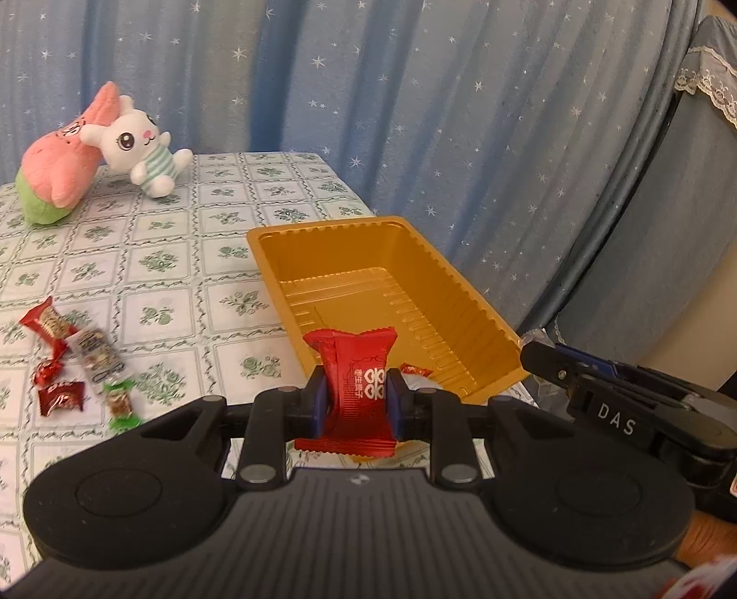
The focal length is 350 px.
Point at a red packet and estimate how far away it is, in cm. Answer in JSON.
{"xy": [357, 391], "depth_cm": 13.3}
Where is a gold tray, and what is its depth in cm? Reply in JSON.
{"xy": [460, 295], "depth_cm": 36.9}
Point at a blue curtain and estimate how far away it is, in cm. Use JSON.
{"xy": [414, 115], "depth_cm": 75.3}
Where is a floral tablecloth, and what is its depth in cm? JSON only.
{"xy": [184, 276], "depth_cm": 36.5}
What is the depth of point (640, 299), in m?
0.78
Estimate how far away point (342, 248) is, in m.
0.42
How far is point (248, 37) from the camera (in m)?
0.50
